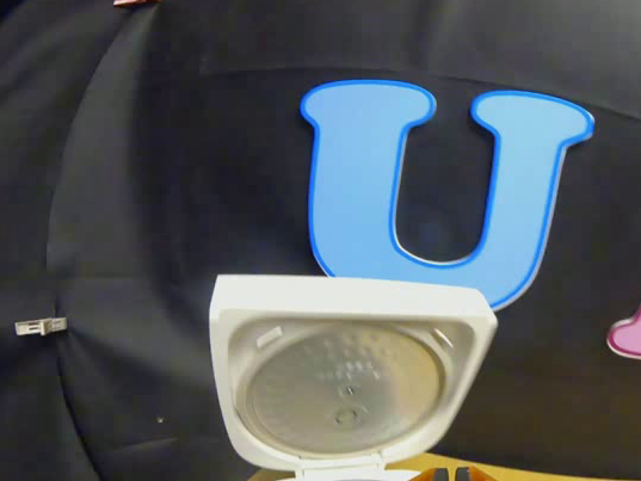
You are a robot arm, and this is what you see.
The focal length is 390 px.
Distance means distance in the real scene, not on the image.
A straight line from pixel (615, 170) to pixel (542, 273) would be 16.2 centimetres long.
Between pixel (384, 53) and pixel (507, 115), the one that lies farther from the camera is pixel (384, 53).
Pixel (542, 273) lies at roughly 37.5 centimetres from the camera.
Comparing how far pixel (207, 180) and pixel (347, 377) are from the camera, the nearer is pixel (347, 377).
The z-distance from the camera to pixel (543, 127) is 34.4 centimetres.
